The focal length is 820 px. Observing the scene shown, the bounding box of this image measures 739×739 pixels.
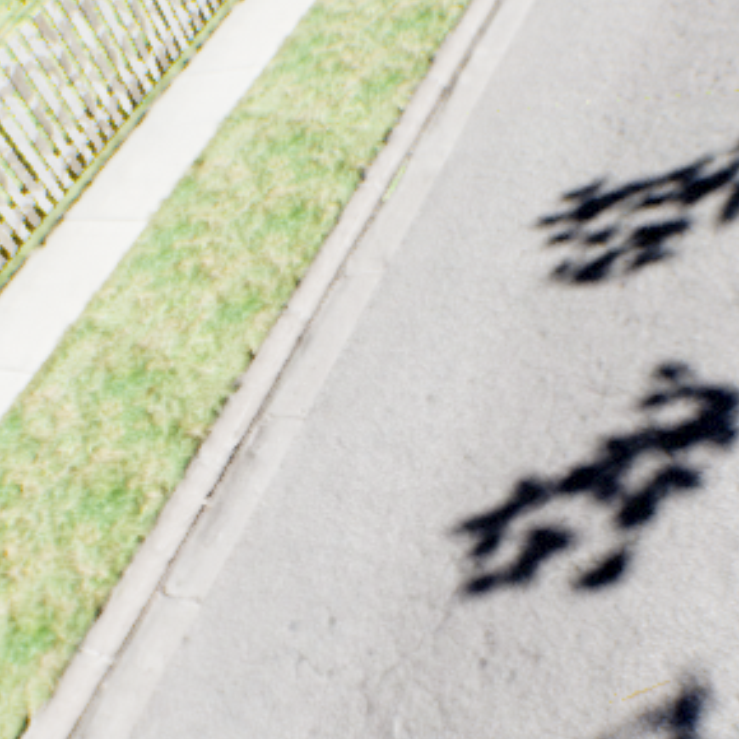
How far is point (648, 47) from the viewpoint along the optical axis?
6.69m

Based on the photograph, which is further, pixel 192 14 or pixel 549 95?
pixel 192 14

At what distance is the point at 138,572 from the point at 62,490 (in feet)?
3.45

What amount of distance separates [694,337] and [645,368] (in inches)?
12.4

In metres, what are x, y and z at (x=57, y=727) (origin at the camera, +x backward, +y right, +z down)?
(-4.00, -1.65, 1.89)

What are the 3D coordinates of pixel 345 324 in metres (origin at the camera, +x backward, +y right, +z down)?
(-5.66, -0.17, -0.27)

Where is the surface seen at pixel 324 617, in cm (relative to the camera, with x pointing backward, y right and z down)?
(-409, -24, 130)

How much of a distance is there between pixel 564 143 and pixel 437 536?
332cm

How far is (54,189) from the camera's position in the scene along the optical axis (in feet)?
26.8

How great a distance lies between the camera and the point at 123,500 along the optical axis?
5.01 metres

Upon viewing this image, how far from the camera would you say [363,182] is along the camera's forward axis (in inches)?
258

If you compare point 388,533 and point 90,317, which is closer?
point 388,533

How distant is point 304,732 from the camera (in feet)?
12.1

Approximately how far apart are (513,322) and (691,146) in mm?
1774

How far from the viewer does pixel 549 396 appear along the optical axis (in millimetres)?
4640

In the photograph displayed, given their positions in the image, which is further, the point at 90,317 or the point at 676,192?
the point at 90,317

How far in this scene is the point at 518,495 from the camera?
167 inches

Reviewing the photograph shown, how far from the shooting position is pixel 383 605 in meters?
4.03

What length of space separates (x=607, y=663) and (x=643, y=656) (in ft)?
0.51

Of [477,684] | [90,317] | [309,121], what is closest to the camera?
[477,684]

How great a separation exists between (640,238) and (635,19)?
2614 mm

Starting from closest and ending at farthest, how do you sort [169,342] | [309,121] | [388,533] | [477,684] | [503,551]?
1. [477,684]
2. [503,551]
3. [388,533]
4. [169,342]
5. [309,121]

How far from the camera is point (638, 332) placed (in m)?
4.75
